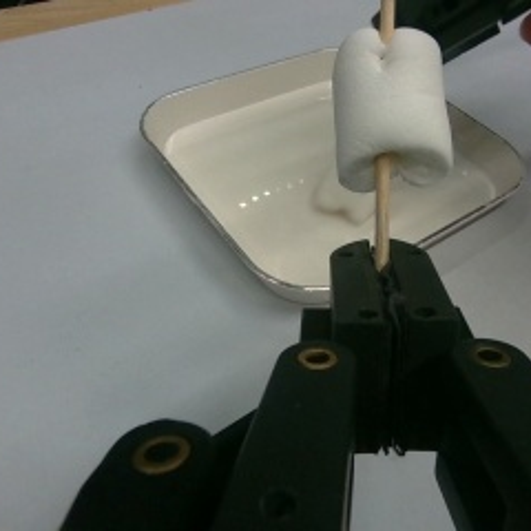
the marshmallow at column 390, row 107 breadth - 29 mm
